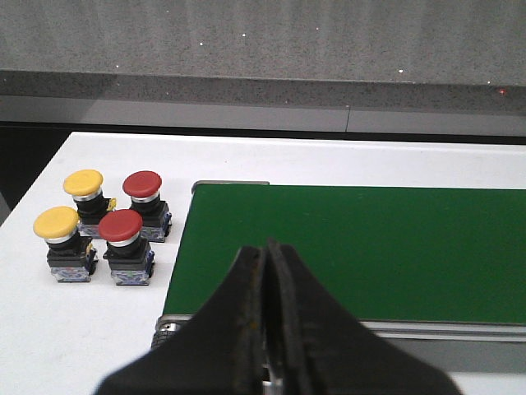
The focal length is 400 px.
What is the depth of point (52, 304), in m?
0.385
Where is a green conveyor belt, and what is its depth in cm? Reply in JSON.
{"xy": [403, 254], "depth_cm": 34.3}
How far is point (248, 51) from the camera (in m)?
0.608
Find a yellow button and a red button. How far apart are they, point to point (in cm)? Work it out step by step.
Yellow button: pixel (55, 222), depth ~ 36.4 cm
Red button: pixel (119, 225), depth ~ 36.1 cm
Difference across the image ~ 5.8 cm
Depth difference = 36.4 - 36.1 = 0.3 cm
Total distance = sqrt(difference across the image**2 + depth difference**2) = sqrt(5.8**2 + 0.3**2) = 5.8 cm
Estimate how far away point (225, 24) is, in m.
0.702
